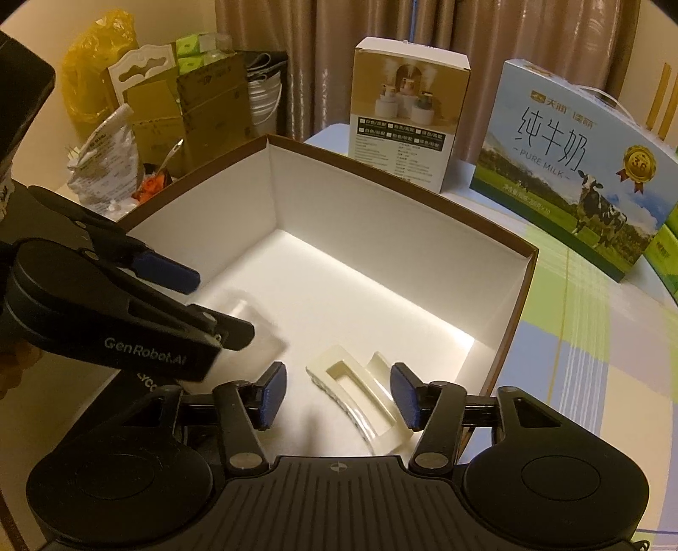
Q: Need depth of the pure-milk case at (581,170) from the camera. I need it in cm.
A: About 28.2 cm
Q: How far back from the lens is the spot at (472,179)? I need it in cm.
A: About 40.6 cm
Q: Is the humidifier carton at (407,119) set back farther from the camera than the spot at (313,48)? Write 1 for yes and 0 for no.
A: 0
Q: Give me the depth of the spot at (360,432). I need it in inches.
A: About 8.5 in
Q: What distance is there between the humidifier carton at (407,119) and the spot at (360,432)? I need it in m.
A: About 0.337 m
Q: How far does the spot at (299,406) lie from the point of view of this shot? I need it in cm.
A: About 22.8 cm
